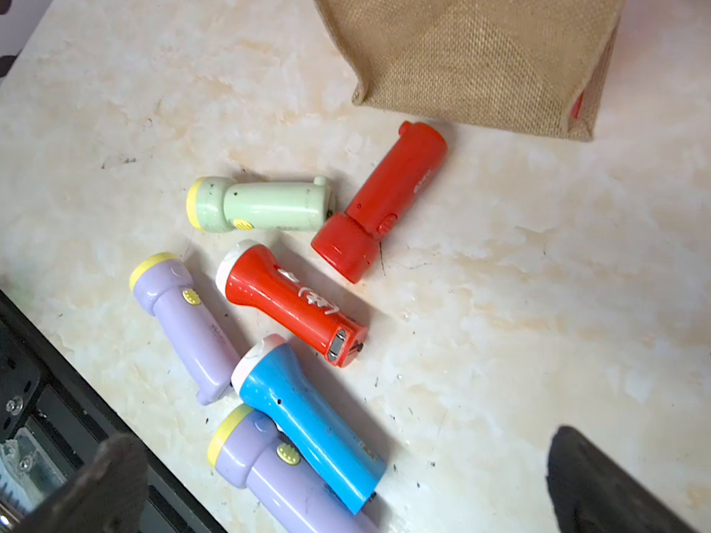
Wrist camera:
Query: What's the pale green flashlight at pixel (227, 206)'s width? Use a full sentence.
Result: The breadth of the pale green flashlight at pixel (227, 206) is about 34 mm.
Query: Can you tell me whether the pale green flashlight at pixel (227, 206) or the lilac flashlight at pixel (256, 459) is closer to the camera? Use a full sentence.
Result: Of the pale green flashlight at pixel (227, 206) and the lilac flashlight at pixel (256, 459), the camera is closer to the lilac flashlight.
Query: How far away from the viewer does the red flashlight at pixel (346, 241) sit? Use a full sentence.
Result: The depth of the red flashlight at pixel (346, 241) is 295 mm.
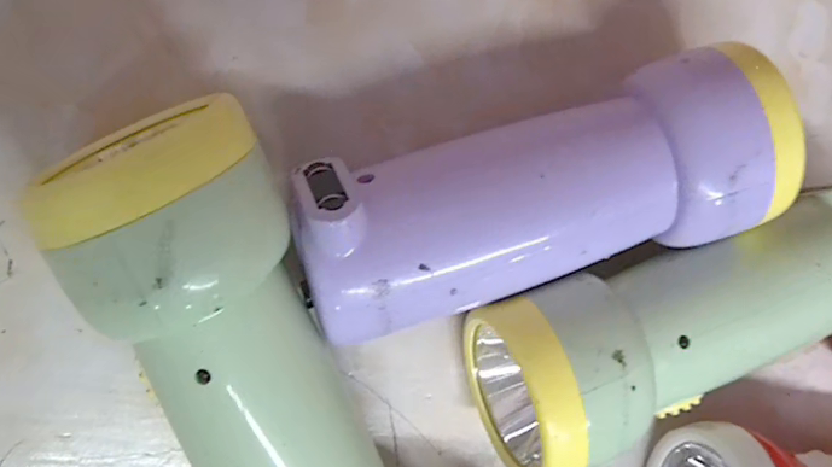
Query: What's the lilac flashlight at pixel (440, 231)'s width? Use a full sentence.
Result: The breadth of the lilac flashlight at pixel (440, 231) is about 34 mm.
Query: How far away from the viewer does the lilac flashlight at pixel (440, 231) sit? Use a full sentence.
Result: The depth of the lilac flashlight at pixel (440, 231) is 174 mm.
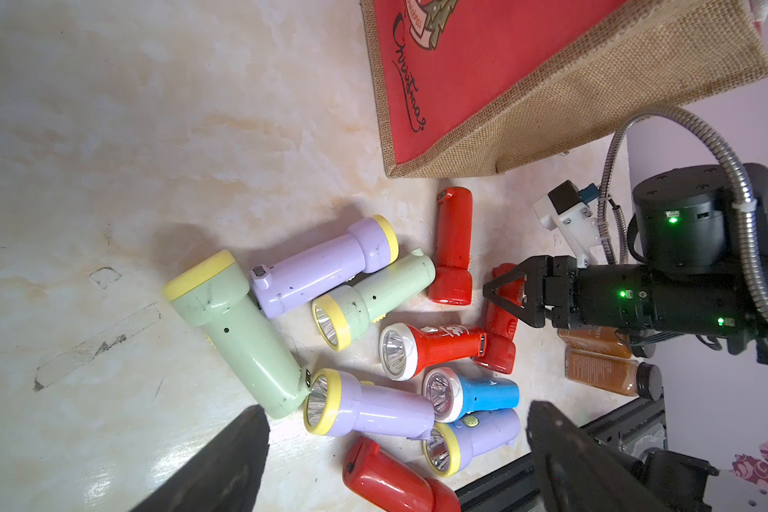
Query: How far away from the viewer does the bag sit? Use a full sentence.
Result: The depth of the bag is 199 mm.
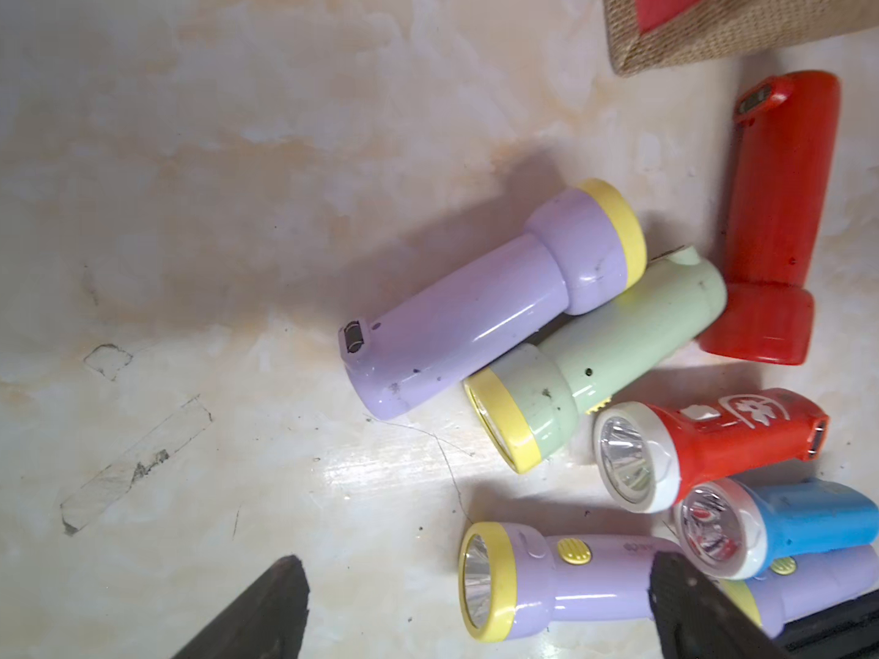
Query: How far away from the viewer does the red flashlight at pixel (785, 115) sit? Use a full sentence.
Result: The depth of the red flashlight at pixel (785, 115) is 179 mm.
